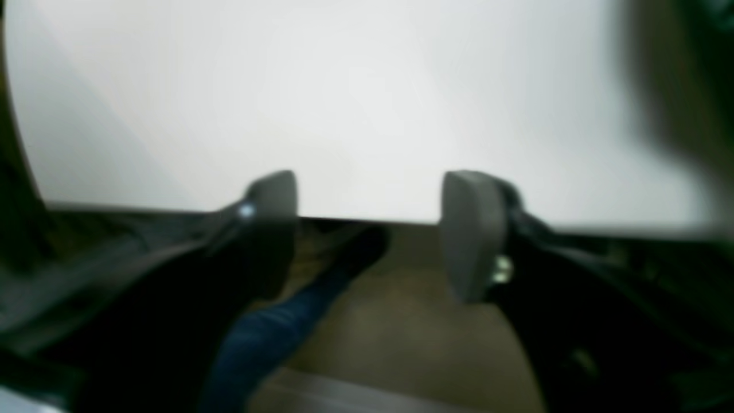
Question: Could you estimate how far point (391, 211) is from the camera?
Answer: 6.5 inches

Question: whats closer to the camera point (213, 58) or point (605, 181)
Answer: Point (605, 181)

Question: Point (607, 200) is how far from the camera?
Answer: 5.2 inches

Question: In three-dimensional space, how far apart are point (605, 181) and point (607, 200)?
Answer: 0.3 inches

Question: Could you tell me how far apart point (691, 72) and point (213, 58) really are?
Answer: 8.5 inches

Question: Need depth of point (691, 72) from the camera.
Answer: 4.4 inches

